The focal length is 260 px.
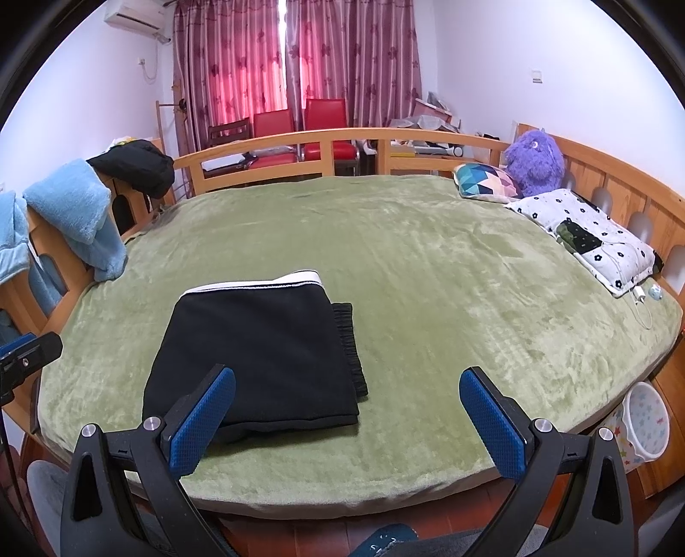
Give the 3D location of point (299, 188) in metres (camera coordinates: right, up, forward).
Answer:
(-0.205, 0.440, 1.062)

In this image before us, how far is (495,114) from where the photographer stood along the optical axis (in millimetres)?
1300

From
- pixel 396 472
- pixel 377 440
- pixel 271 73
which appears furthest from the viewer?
pixel 271 73

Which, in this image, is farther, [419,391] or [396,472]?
[419,391]

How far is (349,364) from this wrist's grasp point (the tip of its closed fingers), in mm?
221

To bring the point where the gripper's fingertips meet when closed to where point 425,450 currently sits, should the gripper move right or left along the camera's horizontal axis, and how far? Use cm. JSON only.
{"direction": "right", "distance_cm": 9.6}

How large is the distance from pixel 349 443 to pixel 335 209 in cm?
75.2

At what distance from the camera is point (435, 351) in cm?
39.3

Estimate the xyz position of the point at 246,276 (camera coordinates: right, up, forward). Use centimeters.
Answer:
(-23.4, 3.5, 58.8)

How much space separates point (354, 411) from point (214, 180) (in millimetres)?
1246

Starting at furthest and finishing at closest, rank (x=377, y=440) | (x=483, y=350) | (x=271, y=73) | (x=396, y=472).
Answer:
(x=271, y=73) > (x=483, y=350) > (x=377, y=440) > (x=396, y=472)

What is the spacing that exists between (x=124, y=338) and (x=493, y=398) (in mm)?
644

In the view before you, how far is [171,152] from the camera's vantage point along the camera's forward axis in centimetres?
195.9

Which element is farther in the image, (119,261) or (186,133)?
(186,133)

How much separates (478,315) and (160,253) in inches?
36.79

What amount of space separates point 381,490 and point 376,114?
2.691 meters

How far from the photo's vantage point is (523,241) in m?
0.691

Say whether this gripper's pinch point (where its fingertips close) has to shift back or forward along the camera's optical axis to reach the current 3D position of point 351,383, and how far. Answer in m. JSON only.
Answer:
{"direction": "forward", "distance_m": 0.183}

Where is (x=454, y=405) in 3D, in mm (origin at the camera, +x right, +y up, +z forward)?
(146, -155, 317)

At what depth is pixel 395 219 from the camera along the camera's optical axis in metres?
0.801

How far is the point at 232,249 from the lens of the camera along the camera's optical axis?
0.697m

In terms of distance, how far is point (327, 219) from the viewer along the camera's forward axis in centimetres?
81.4

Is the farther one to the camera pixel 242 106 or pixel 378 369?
pixel 242 106

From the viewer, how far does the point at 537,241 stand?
0.702 meters

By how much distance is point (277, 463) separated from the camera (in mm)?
263

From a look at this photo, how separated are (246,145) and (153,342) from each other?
979 mm

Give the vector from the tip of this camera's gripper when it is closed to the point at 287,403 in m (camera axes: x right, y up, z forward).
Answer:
(-0.070, -0.094, 0.154)
